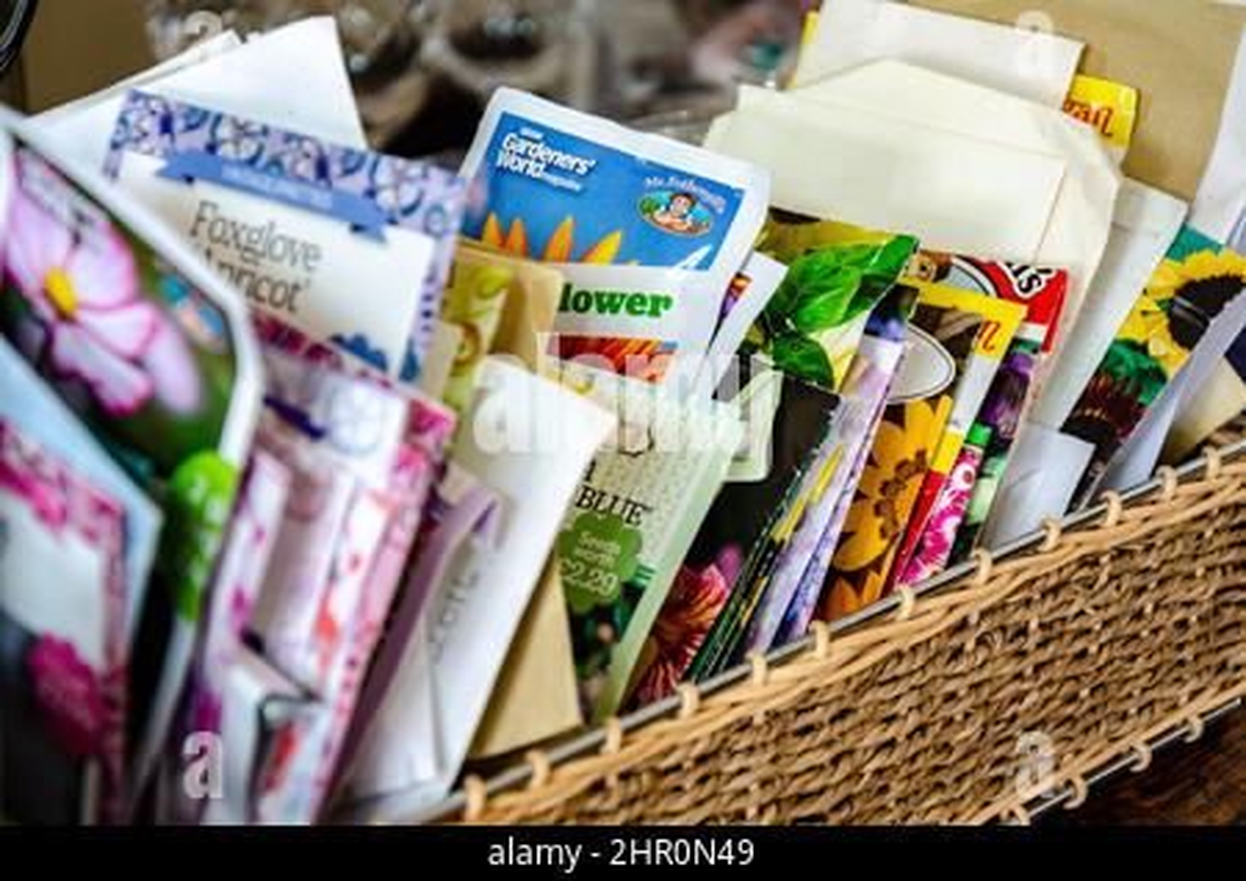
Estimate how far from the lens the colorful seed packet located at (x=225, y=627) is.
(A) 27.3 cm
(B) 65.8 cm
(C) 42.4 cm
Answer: B
